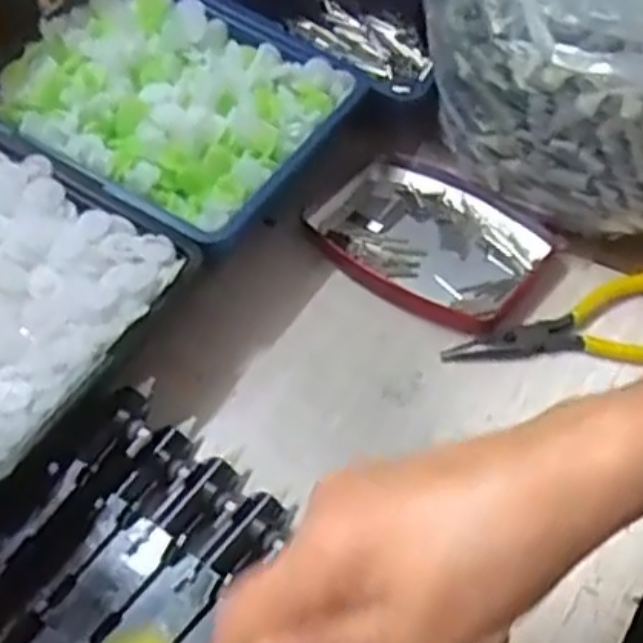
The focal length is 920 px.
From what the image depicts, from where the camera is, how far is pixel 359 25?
0.558 metres

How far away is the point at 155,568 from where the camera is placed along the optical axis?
0.362 metres

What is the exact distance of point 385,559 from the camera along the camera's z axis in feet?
0.802

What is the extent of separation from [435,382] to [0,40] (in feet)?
0.946

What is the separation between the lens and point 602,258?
0.473 metres

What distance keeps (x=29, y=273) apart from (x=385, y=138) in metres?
0.211

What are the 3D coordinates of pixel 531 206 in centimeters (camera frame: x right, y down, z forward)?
(10.7, -5.9, 46.5)

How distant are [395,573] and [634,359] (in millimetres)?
234

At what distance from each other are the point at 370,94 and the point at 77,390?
232 mm

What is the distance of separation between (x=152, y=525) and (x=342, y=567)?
0.146 m

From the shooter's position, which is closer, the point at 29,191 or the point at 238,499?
the point at 238,499

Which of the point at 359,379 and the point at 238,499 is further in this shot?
the point at 359,379

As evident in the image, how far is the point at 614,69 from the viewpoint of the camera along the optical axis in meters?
0.371

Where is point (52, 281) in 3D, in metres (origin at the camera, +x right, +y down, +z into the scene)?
(-0.117, -0.017, 0.403)

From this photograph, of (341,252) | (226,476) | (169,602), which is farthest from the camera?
(341,252)

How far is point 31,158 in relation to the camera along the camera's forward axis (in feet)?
1.413

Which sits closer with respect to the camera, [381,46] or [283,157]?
[283,157]

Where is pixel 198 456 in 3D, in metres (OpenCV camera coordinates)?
(-0.054, 0.060, 0.408)

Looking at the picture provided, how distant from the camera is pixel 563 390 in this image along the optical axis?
16.80 inches

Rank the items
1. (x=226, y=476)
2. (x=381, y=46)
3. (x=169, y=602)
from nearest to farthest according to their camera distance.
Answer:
(x=169, y=602) → (x=226, y=476) → (x=381, y=46)

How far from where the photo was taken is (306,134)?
466 mm

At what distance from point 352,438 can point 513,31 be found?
0.199 metres

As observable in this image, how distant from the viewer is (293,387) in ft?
1.415
